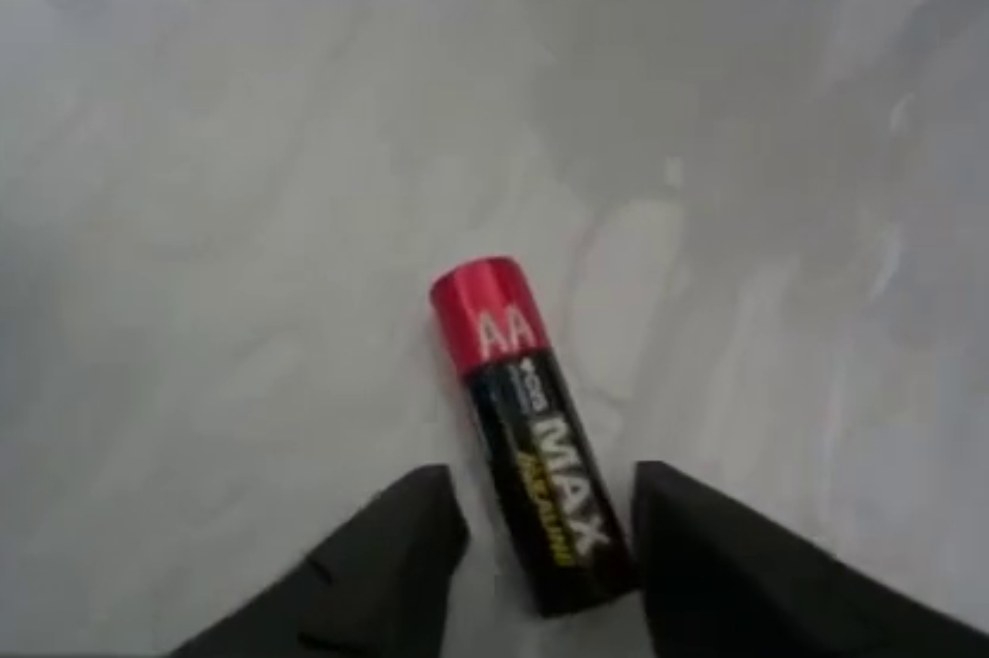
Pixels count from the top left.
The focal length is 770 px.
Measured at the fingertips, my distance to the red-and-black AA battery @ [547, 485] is 11 mm.
